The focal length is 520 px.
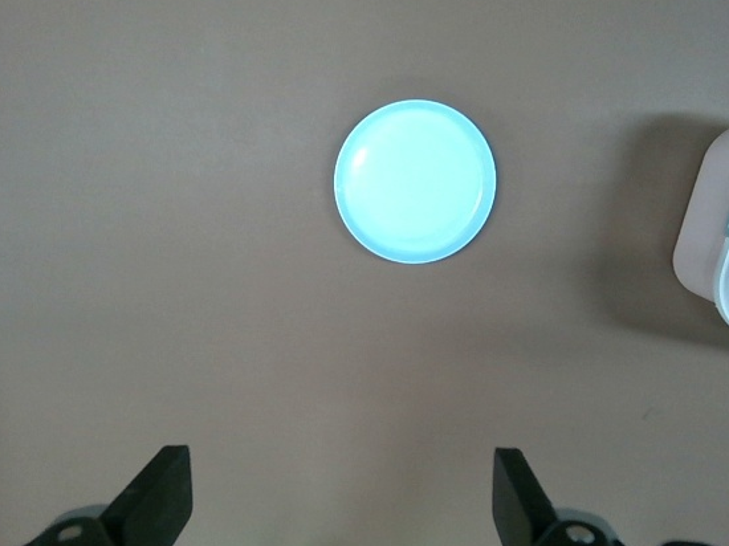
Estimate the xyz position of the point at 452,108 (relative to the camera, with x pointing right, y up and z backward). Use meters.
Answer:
(0.102, 0.191, -0.595)

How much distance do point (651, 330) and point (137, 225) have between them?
2.127ft

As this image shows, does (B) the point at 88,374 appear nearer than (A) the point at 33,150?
No

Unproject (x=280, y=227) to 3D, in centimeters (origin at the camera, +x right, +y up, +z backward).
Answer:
(-10.3, 5.5, -63.1)

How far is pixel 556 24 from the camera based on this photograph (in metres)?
0.570

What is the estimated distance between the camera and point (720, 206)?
500 mm

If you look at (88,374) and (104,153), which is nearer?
(104,153)

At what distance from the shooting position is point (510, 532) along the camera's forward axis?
13.1cm

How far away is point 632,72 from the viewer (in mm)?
572

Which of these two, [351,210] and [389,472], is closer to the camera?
[351,210]

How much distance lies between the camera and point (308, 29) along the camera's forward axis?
1.938 ft

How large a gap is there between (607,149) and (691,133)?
94 millimetres

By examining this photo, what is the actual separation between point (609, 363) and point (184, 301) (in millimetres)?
539

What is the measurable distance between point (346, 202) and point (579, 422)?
1.326 ft

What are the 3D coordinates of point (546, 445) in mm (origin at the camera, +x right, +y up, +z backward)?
(235, -224, -652)

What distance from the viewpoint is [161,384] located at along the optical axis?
2.224 ft

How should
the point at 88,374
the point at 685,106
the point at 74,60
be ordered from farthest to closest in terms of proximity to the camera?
1. the point at 88,374
2. the point at 74,60
3. the point at 685,106

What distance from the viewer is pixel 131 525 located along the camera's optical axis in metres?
0.116

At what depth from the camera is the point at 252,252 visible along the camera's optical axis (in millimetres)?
639

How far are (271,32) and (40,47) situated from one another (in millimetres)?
279

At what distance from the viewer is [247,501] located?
0.697 meters

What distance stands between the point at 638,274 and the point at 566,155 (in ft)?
0.552

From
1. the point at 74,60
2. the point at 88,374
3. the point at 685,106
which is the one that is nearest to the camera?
the point at 685,106
